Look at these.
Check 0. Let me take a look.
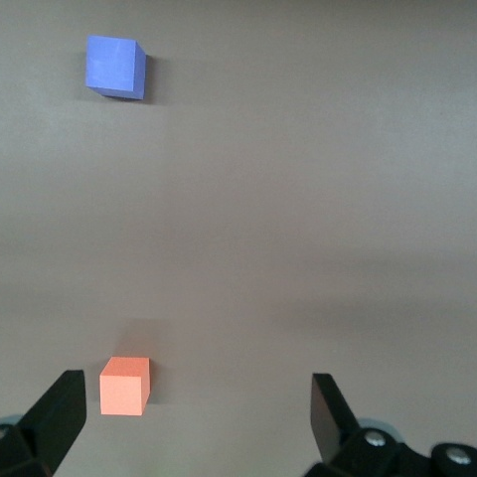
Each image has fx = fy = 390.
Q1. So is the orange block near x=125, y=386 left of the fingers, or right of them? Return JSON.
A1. {"result": "left"}

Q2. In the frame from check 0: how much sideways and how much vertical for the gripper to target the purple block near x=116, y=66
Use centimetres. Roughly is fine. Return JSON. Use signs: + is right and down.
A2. {"right_cm": -12, "down_cm": -24}

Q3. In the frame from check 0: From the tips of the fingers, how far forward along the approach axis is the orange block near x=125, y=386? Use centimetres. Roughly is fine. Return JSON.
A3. {"result_cm": 37}

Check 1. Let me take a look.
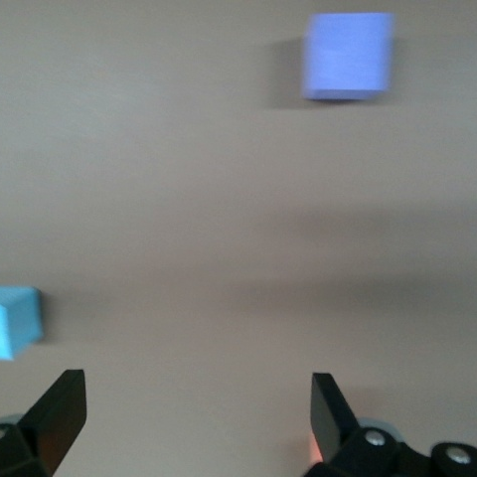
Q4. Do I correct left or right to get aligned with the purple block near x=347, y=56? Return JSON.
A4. {"result": "right"}

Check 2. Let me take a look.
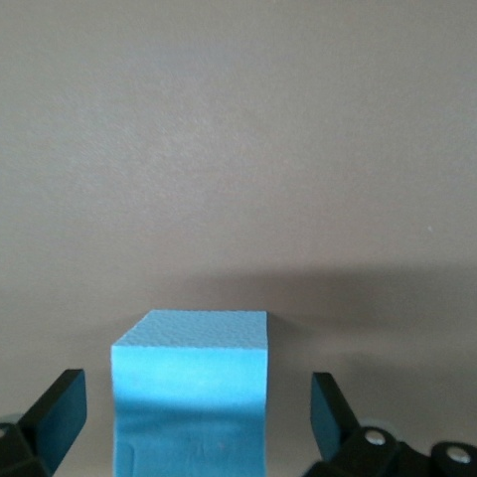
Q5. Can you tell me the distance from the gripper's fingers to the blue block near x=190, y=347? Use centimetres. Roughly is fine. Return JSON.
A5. {"result_cm": 3}

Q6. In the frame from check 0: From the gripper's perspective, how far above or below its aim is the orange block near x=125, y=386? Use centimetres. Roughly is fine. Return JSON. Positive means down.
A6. {"down_cm": 20}

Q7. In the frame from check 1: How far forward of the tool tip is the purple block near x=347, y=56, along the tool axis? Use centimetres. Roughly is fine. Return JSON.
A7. {"result_cm": 18}

